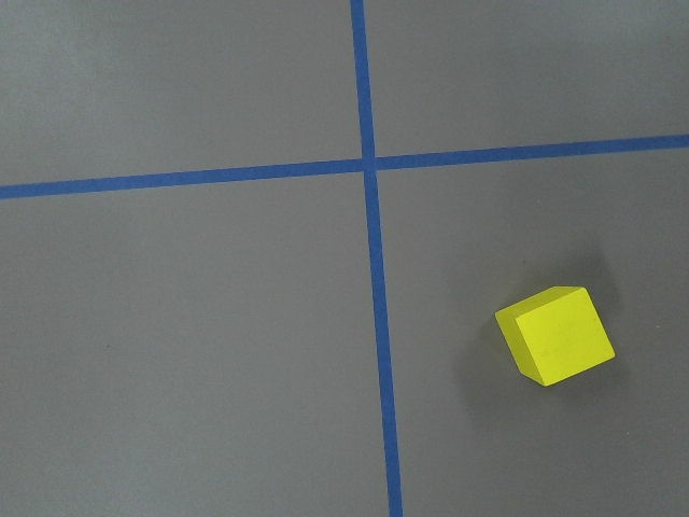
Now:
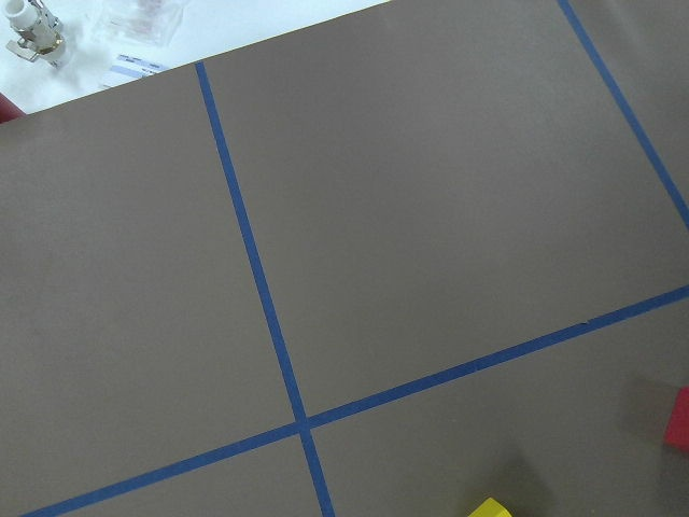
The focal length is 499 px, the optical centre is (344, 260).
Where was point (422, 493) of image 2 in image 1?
[481, 264]
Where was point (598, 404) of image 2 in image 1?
out of view
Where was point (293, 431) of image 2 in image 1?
[357, 167]
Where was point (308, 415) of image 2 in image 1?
[377, 155]
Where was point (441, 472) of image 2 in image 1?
[508, 248]
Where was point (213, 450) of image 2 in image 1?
[265, 165]
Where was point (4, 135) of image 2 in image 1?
out of view
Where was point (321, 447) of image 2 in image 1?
[384, 191]
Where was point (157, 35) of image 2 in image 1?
out of view
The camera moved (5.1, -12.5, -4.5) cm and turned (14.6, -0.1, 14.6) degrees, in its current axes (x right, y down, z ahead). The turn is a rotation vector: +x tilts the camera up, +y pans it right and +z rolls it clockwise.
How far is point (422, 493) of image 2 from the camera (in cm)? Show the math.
Same point in image 1: (481, 264)
Lens distortion: small
With the camera's turn undone = (481, 264) rotated by (-14.6, 0.1, -14.6) degrees = (498, 356)
Shift in y = 356 - 493 = -137 px
Pixels from centre = 356 - 260 = 96 px
Depth = (focal length × move down - pixels from centre × move ahead) / shift = (499 × (-12.5) - 96 × (-4.5)) / (-137) = (-6237.5 - (-432)) / (-137) = -5805.5 / (-137) = 42.4 cm
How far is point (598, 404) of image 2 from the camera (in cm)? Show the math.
Same point in image 1: out of view, so can't triangulate
Depth ≈ 43.6 cm
